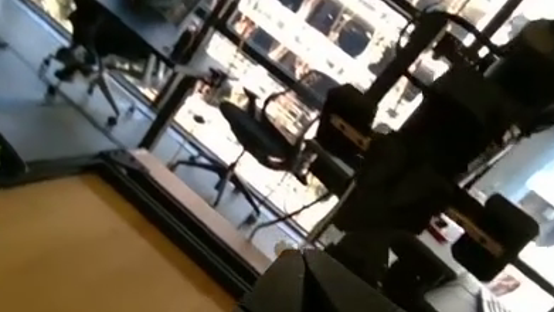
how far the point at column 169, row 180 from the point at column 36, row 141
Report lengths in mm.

~1822 mm.

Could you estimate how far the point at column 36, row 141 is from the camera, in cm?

~225.0 cm.

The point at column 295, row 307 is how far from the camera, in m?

~0.073 m.

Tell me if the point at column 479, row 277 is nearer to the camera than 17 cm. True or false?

False.

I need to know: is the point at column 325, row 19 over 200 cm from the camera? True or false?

True.

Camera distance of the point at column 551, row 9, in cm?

~304.7 cm.

